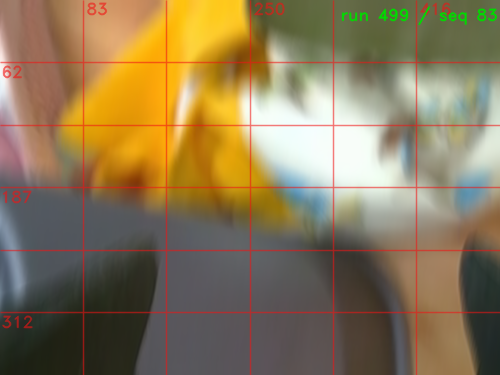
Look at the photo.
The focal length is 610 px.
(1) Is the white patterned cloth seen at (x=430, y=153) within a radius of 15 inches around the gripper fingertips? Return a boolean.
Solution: true
